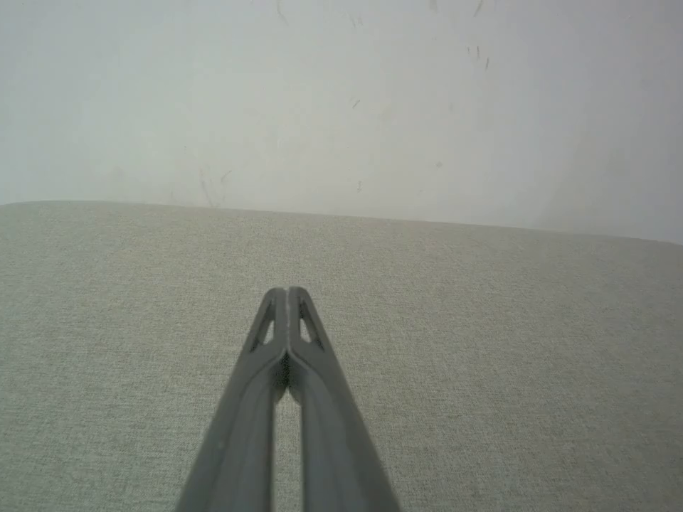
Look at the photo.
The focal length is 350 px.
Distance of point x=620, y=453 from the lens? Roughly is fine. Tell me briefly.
Close to 21cm.

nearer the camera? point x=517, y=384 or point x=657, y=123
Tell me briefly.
Point x=517, y=384 is in front.

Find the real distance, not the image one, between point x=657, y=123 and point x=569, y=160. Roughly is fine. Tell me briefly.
About 15cm.

